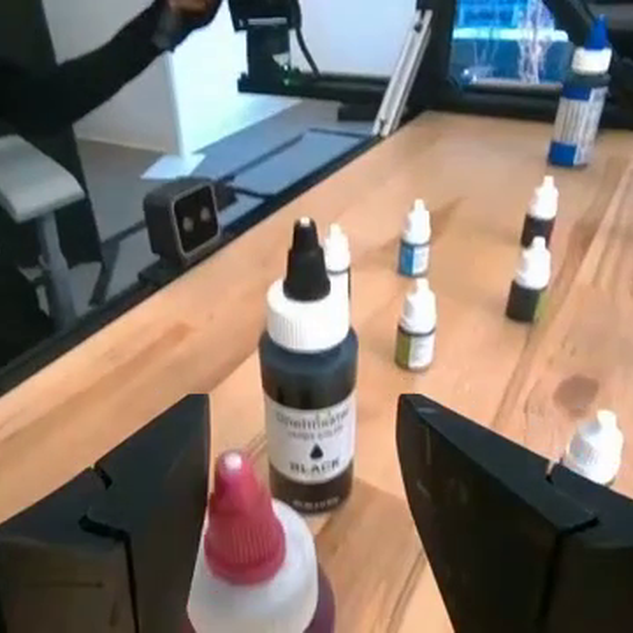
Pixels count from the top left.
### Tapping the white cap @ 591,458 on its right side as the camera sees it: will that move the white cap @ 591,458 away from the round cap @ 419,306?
No

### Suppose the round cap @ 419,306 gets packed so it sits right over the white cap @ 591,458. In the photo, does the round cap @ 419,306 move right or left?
Right

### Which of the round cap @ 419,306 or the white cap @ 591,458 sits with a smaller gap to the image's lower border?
The white cap

